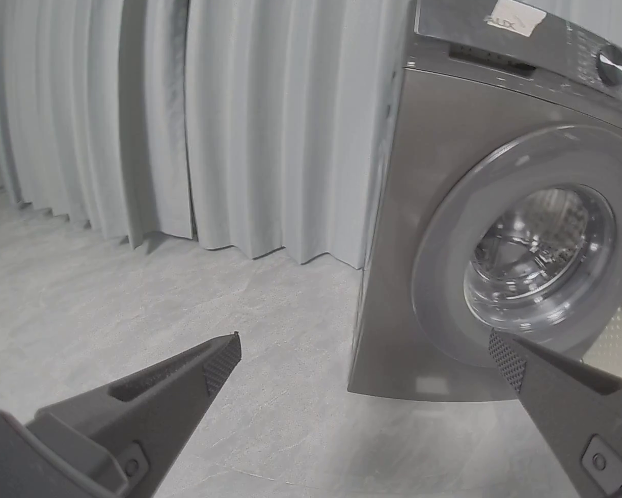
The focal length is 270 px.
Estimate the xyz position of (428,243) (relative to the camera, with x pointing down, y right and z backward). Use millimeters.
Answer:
(-5, 157, -337)

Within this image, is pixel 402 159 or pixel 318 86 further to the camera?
pixel 318 86

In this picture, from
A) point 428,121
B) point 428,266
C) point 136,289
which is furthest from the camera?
point 136,289

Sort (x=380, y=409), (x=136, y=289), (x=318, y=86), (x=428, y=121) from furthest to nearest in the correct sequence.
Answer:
(x=136, y=289) → (x=318, y=86) → (x=380, y=409) → (x=428, y=121)

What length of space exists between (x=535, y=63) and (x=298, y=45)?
0.723 meters

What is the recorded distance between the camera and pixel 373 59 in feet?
2.156

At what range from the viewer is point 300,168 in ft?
2.915

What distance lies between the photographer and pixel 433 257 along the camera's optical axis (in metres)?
0.345

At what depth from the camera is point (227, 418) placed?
59.1cm

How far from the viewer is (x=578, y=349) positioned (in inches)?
16.84

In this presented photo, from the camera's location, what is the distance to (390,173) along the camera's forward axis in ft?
1.096

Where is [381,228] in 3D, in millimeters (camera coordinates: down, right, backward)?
(-29, 104, -382)

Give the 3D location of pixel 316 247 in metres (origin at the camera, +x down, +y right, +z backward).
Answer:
(-0.004, 0.022, -1.105)

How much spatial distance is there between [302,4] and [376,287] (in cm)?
84.1

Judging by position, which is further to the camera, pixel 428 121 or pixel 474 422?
pixel 474 422

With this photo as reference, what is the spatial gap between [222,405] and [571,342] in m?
0.830

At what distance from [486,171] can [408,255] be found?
172mm

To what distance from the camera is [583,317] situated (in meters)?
0.381

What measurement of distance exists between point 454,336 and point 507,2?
0.521 meters

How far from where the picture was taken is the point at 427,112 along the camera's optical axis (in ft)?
0.912

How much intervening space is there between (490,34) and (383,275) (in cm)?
37.7

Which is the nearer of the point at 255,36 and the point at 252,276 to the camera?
the point at 255,36

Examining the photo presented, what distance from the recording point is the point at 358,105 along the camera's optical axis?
0.759 metres
